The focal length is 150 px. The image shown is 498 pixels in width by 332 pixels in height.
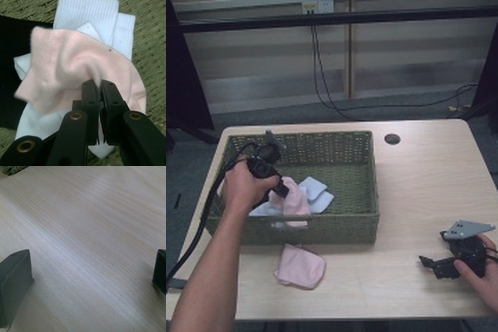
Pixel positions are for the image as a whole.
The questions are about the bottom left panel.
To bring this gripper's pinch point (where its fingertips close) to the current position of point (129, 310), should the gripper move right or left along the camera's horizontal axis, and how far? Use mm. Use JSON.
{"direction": "right", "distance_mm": 22}

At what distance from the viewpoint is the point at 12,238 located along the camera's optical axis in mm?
115

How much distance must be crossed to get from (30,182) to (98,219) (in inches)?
3.13

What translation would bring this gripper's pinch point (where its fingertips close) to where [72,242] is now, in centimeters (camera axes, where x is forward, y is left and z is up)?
(0.2, 1.4, 1.1)

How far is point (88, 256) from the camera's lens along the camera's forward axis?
0.109 meters

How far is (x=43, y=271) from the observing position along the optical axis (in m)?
0.103

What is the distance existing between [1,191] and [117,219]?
111mm

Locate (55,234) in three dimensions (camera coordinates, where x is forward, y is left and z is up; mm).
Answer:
(117, 21, 11)

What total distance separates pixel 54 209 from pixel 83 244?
4.3cm

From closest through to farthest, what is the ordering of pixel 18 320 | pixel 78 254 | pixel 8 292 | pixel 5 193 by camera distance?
pixel 8 292 → pixel 18 320 → pixel 78 254 → pixel 5 193

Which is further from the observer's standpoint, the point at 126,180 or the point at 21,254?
the point at 126,180

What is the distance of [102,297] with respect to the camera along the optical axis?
9.6 centimetres

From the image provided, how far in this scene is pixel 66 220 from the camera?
12.4cm

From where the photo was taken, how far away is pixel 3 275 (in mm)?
63

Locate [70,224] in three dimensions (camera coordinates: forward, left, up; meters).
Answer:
(0.122, 0.010, 0.020)

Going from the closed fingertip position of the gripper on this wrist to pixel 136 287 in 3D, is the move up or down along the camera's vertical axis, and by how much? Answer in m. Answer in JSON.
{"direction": "down", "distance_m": 0.019}

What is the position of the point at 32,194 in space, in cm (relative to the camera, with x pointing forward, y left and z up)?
(13.8, 4.6, 5.0)

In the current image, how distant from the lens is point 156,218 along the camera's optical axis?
126 mm

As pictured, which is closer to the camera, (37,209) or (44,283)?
(44,283)

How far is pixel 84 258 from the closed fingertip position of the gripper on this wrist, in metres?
0.007

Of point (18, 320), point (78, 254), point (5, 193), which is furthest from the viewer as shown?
point (5, 193)

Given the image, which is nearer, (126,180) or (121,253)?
(121,253)

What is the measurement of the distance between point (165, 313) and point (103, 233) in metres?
0.067

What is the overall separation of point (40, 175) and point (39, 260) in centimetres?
9.3

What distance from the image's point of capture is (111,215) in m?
0.127

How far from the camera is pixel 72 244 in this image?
113mm

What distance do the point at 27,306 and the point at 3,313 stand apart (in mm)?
33
